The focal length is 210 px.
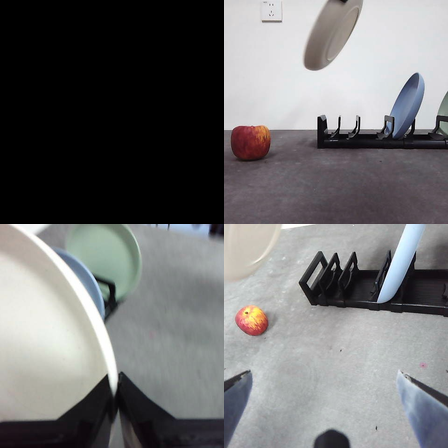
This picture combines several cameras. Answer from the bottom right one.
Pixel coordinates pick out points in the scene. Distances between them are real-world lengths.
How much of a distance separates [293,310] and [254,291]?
19.9 cm

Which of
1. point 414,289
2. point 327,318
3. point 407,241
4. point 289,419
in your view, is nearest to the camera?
point 407,241

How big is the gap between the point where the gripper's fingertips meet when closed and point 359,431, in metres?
0.250

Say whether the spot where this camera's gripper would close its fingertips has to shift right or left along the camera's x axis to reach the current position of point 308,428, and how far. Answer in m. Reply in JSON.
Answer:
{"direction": "left", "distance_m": 0.045}

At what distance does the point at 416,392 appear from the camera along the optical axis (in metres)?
0.102

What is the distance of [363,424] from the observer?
1.139 ft

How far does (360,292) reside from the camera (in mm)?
513

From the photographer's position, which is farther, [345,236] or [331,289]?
[345,236]

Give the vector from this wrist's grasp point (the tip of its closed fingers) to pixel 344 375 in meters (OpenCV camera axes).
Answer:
(0.021, 0.051, 0.273)

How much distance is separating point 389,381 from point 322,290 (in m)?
0.259

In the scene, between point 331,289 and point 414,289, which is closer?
point 414,289

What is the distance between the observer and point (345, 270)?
1.551ft

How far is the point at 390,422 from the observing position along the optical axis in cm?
33.7

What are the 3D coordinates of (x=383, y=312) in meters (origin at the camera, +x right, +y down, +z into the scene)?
(0.104, -0.052, 0.465)

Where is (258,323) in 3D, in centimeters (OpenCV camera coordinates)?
(-19.1, -3.2, 51.2)

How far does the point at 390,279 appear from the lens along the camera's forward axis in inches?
13.75

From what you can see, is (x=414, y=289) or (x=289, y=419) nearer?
(x=289, y=419)

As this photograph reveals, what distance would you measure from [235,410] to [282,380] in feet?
1.153

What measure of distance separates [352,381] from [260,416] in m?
0.194

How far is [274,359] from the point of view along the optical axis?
48.4 centimetres

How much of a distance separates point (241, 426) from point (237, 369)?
14.1cm

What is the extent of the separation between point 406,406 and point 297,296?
1.695ft

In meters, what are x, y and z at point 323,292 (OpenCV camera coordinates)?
(-0.031, -0.105, 0.502)

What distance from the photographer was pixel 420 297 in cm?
44.8

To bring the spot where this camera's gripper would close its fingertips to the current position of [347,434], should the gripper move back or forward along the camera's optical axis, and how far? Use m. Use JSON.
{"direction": "forward", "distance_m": 0.213}

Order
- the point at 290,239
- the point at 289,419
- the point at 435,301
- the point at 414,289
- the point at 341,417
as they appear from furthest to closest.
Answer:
the point at 290,239 > the point at 414,289 > the point at 435,301 > the point at 289,419 > the point at 341,417

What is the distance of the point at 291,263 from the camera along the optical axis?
69.7cm
